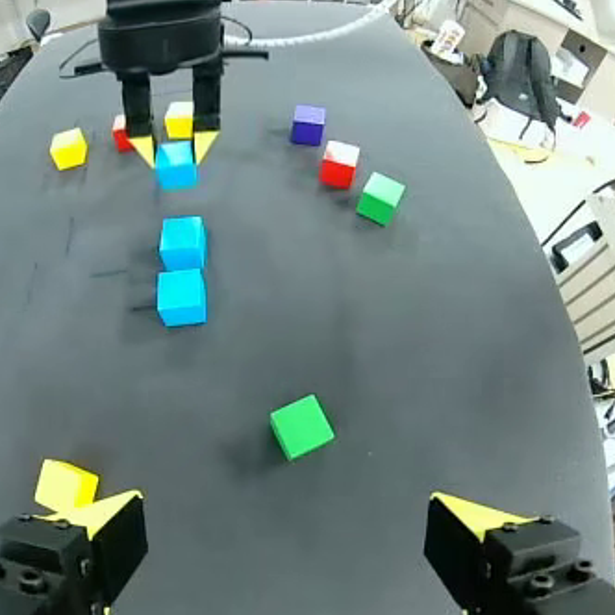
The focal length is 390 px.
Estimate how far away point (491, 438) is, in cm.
26.3
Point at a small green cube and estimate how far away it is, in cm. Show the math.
Position in the image: (301, 430)
Edges: (289, 404), (312, 450)
Span in the image = sqrt((312 - 289)**2 + (450 - 404)**2) = 51 px
Real span ~ 3.1 cm
Distance from the camera = focal length * real span / span in the image = 390 * 3.1 / 51 = 23.7 cm
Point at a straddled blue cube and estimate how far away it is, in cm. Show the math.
Position in the image: (182, 288)
Edges: (178, 270), (184, 325)
Span in the image = sqrt((184 - 178)**2 + (325 - 270)**2) = 55 px
Real span ~ 3.9 cm
Distance from the camera = focal length * real span / span in the image = 390 * 3.9 / 55 = 27.7 cm
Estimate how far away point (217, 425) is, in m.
0.258
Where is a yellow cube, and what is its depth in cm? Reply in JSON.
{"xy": [71, 149], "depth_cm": 31.7}
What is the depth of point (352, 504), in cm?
24.4
